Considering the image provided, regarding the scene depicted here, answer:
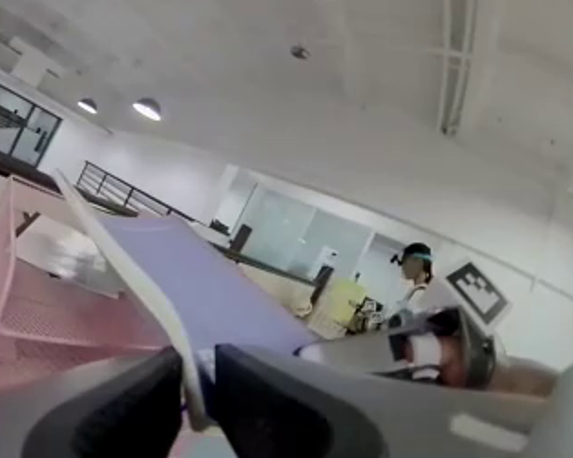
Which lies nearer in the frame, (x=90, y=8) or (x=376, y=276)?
(x=90, y=8)

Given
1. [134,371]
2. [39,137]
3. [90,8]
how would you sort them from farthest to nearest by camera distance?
[39,137]
[90,8]
[134,371]

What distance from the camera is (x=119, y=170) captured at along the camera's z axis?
16.174 feet

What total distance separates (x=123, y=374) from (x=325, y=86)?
429.2cm

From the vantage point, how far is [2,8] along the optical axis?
2.154 meters

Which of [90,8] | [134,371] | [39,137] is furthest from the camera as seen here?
[39,137]

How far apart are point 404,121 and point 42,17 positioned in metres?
5.972

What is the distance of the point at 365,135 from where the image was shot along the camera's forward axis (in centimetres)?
390.2

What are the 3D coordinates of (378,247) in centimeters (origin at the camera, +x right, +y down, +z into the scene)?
(174.3, 34.3, 543.3)

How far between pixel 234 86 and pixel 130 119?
2.565 meters

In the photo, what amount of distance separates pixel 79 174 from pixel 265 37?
447.7cm

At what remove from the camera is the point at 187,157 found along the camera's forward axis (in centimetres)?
495.9

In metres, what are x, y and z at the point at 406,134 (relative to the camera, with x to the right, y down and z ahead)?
(1.677, -1.247, 3.774)

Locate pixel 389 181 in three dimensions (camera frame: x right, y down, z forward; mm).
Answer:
(1377, -607, 3764)

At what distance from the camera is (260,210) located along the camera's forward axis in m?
5.589

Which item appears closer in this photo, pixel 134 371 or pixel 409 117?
pixel 134 371

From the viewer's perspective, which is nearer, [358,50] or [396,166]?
[358,50]

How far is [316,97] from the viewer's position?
4.090 meters

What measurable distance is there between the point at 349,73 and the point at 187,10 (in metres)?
2.227

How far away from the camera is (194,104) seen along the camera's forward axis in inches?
184.18

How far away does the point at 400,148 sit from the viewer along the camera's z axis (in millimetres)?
3775

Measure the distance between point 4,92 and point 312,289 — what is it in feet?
22.472

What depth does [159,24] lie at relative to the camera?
2.985 meters
